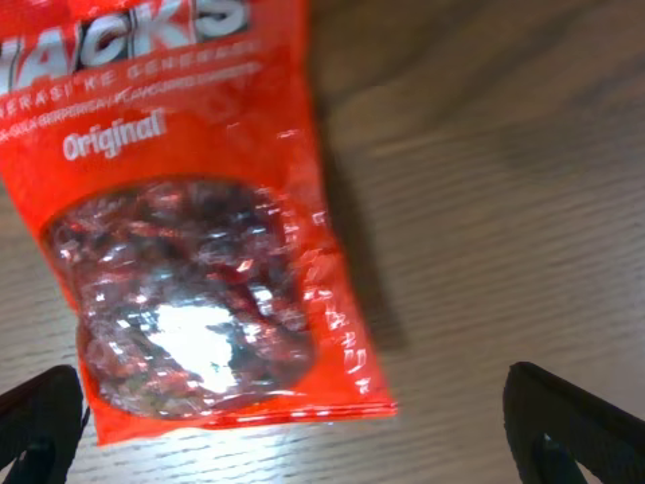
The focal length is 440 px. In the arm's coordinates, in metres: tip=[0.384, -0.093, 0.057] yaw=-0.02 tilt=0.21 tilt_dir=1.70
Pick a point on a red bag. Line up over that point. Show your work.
Red bag: pixel (133, 98)
Going straight down, the gripper lands at: (290, 327)
Gap right in the image ≈ -0.042 m
Gap up in the image ≈ 0.066 m
Image right, in the arm's axes = (cos(yaw), sin(yaw)) = (cos(-0.02), sin(-0.02)) = (1.000, -0.020)
Image up, in the arm's axes = (-sin(yaw), cos(yaw)) = (0.020, 1.000)
Move = gap right × image right + gap up × image up = -0.042 × (1.000, -0.020) + 0.066 × (0.020, 1.000) = (-0.041, 0.067) m
Target = tip + move = (0.384, -0.093) + (-0.041, 0.067) = (0.343, -0.026) m
Length of the move = √((-0.041)² + 0.067²) = 0.079 m
Already lined up (within 0.02 m)? 0.079 ≥ 0.02, so no
